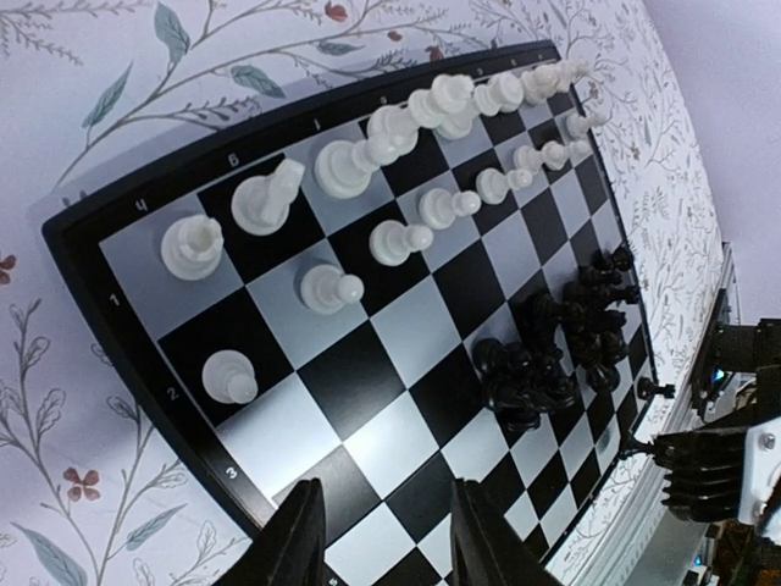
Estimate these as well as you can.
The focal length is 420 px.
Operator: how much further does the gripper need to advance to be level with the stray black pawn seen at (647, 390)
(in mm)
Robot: Around 139 mm
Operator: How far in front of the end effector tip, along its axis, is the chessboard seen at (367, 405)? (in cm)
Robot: Around 4.8 cm
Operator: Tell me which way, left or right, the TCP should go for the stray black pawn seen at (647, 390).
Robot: Right
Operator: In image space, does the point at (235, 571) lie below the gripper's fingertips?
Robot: Yes
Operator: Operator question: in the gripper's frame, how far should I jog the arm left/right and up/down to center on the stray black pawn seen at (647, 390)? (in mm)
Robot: Right 190 mm, down 92 mm
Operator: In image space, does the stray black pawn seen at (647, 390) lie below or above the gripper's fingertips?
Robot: Above
